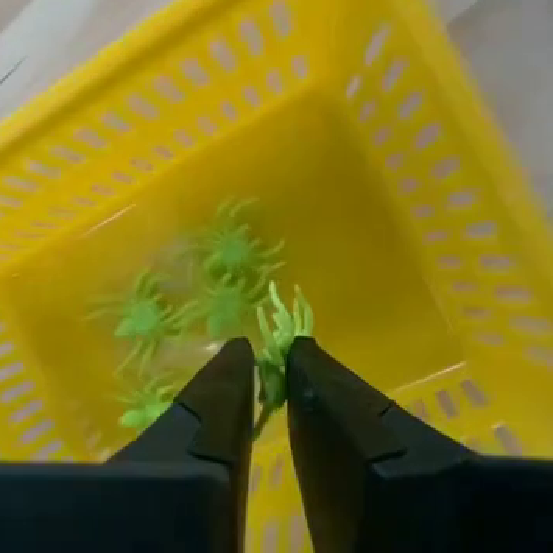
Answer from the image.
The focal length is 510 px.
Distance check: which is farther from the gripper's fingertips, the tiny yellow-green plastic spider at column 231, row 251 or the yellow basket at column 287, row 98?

The yellow basket.

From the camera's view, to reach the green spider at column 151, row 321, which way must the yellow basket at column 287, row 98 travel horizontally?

Left.

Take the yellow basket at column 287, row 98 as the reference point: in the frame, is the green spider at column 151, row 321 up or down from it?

Down.

